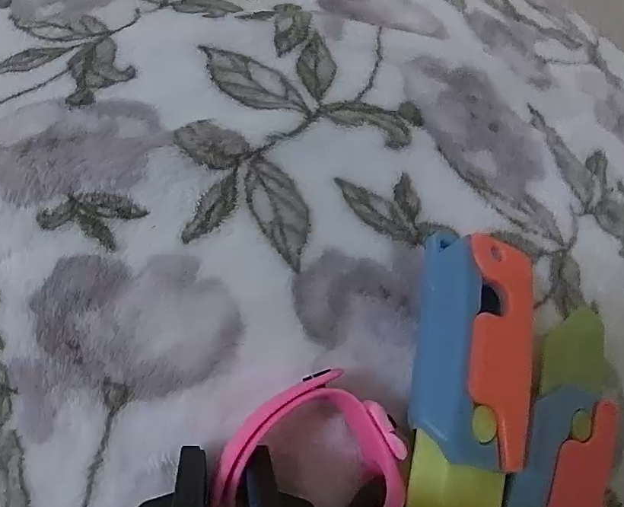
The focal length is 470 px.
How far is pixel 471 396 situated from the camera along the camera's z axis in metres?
0.109

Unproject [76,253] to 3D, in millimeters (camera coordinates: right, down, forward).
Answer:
(-67, -2, 121)

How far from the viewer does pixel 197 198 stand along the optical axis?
138 mm

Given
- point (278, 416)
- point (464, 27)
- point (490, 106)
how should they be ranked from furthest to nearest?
point (464, 27), point (490, 106), point (278, 416)

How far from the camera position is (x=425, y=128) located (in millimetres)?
175

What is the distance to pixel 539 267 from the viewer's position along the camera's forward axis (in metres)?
0.162

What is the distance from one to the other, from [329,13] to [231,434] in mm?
181

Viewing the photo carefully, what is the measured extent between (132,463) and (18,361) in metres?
0.042

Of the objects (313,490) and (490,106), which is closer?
(313,490)

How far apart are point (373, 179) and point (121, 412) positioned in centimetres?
10.8

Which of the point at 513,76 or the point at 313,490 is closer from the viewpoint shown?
the point at 313,490

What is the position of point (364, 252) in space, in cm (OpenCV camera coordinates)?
(1.6, -0.1, 14.4)

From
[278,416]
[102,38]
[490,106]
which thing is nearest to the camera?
[278,416]

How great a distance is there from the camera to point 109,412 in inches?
4.17

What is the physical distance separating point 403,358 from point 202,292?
0.201 ft

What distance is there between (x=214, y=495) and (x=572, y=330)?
12.1 centimetres

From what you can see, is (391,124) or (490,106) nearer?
(391,124)

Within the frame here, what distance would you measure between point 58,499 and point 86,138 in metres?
0.112

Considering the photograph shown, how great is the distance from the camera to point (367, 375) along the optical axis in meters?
0.128

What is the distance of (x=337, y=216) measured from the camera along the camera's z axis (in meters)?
0.147

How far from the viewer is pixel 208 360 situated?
0.119 m

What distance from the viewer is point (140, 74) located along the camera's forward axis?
0.154 metres

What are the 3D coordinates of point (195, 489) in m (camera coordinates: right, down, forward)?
(-0.024, 0.050, 0.087)
